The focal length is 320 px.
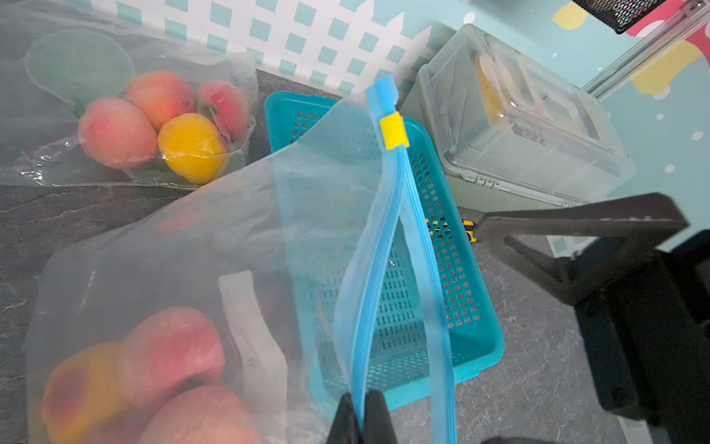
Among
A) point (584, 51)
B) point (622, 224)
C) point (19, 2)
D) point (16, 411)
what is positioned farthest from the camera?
point (584, 51)

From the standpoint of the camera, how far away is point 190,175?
0.372m

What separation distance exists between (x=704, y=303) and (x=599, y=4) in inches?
16.68

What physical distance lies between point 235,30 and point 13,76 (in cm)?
28.7

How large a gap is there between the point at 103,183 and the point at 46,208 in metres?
0.054

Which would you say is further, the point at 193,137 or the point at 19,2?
the point at 19,2

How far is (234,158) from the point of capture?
402 mm

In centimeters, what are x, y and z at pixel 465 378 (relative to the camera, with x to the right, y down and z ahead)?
(12.2, 16.1, 34.6)

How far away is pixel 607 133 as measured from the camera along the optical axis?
0.607 metres

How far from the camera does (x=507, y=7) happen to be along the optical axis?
58.4 cm

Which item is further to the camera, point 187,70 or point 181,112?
point 187,70

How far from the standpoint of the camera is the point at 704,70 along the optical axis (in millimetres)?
600

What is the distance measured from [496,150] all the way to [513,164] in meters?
0.057

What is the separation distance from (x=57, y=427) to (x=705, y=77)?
1.014 m

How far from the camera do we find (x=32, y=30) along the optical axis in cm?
40.1

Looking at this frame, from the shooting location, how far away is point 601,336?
15.8 centimetres

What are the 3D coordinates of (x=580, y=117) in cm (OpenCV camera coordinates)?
(40.8, -17.6, 57.7)

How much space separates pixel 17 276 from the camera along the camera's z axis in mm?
297

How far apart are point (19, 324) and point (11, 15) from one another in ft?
1.159

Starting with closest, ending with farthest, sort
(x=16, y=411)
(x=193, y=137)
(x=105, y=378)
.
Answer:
(x=105, y=378) < (x=16, y=411) < (x=193, y=137)

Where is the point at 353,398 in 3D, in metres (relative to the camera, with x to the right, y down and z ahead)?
(0.000, 0.044, 0.085)

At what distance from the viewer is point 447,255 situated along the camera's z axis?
1.532ft

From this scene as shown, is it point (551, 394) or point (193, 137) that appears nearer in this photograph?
point (193, 137)
